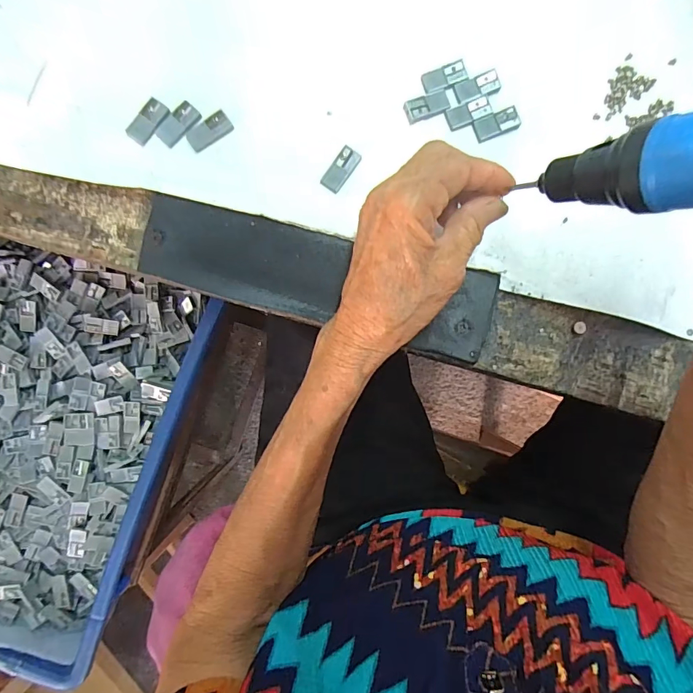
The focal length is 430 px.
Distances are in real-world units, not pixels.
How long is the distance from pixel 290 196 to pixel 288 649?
249 mm

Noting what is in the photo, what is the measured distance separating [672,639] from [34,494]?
47.2 cm

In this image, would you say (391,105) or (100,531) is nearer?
(391,105)

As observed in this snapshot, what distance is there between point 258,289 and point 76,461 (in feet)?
0.860

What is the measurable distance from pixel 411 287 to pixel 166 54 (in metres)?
0.231

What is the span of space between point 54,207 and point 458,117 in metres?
0.259

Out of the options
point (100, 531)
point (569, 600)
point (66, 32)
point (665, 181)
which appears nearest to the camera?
point (665, 181)

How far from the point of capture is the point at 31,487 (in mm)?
382

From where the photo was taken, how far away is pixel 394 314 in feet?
0.675

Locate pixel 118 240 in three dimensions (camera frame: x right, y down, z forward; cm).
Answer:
(-14.1, -6.6, 26.7)

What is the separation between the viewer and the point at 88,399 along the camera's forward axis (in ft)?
1.259

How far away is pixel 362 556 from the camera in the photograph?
0.271 metres

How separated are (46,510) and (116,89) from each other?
0.354 m

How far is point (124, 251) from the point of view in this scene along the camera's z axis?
26.7cm

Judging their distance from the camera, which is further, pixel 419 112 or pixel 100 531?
pixel 100 531

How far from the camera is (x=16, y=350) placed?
1.241 feet

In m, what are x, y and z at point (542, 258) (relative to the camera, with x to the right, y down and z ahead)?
(0.122, -0.055, 0.269)

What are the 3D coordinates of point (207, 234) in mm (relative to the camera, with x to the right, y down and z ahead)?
(-82, -66, 254)

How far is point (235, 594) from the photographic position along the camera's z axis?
233mm

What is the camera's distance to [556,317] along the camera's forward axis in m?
0.274

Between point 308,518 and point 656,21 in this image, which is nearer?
point 308,518

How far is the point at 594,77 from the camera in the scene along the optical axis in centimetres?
27.8

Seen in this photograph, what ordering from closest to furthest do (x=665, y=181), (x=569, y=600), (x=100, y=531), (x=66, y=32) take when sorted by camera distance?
(x=665, y=181) → (x=569, y=600) → (x=66, y=32) → (x=100, y=531)
